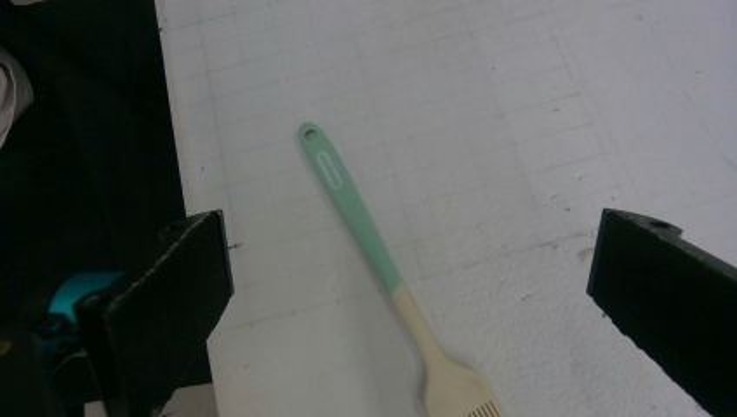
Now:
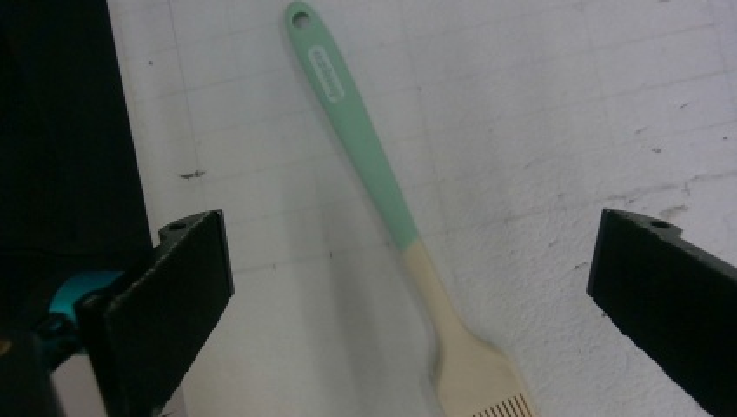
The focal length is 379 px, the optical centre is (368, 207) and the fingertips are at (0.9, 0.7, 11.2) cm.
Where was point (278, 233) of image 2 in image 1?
[298, 287]
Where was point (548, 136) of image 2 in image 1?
[490, 204]
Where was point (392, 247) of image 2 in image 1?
[383, 292]
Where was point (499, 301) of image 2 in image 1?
[468, 329]
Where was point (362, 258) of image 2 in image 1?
[361, 302]
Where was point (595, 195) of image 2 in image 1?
[529, 244]
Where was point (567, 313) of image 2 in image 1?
[520, 335]
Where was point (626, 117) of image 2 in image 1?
[543, 187]
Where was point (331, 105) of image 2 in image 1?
[333, 191]
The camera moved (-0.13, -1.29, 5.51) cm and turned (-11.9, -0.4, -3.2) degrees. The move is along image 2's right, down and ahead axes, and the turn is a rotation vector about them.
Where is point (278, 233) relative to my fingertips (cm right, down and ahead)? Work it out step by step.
In image 1: (298, 287)
Lens distortion: small
Corrected for the turn = (298, 287) rotated by (11.9, 0.4, 3.2) degrees = (300, 203)
Shift in y = 203 − 233 = -30 px
Pixels from centre = 203 − 207 = -4 px
Depth = (focal length × move down − pixels from centre × move ahead) / shift = (379 × (-1.29) − (-4) × 5.51) / (-30) = (-488.91 − (-22.04)) / (-30) = -466.87 / (-30) = 15.6 cm
Right of the camera = (x − centre x) × depth / focal length = (278 − 368) × 15.6 / 379 = -3.7 cm
Down from the camera = (y − centre y) × depth / focal length = (233 − 207) × 15.6 / 379 = 1.1 cm
From the fingertips = (right, down, depth) − fingertips = (-3.7, 1.1, 15.6) − (0.9, 0.7, 11.2) = (-4.6, 0.4, 4.4) cm
Between the fingers? no
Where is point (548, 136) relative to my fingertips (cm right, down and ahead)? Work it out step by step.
In image 1: (490, 204)
Lens distortion: small
Corrected for the turn = (490, 204) rotated by (11.9, 0.4, 3.2) degrees = (498, 131)
Shift in x = 498 − 548 = -50 px
Pixels from centre = 498 − 368 = 130 px
Depth = (focal length × move right − pixels from centre × move ahead) / shift = (379 × (-0.13) − 130 × 5.51) / (-50) = (-49.27 − 716.3) / (-50) = -765.57 / (-50) = 15.3 cm
Right of the camera = (x − centre x) × depth / focal length = (548 − 368) × 15.3 / 379 = 7.3 cm
Down from the camera = (y − centre y) × depth / focal length = (136 − 207) × 15.3 / 379 = -2.9 cm
From the fingertips = (right, down, depth) − fingertips = (7.3, -2.9, 15.3) − (0.9, 0.7, 11.2) = (6.4, -3.6, 4.1) cm
Between the fingers? no
